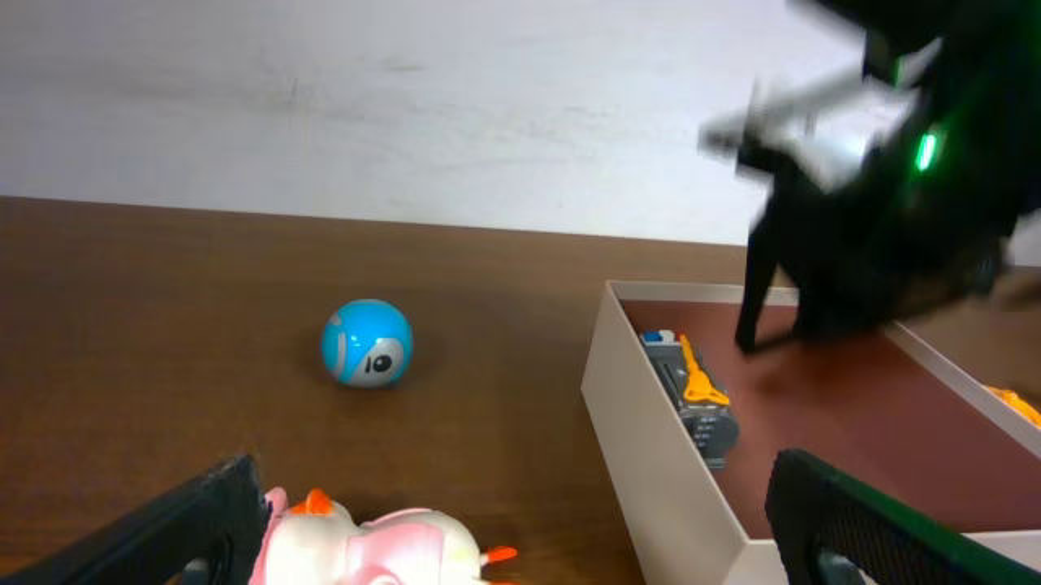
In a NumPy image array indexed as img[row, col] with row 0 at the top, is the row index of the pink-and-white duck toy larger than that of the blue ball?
yes
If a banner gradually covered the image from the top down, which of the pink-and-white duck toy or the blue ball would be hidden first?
the blue ball
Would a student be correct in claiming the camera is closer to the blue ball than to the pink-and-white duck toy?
no
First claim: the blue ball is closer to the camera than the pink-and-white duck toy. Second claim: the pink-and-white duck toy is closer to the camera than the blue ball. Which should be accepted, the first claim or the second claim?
the second claim
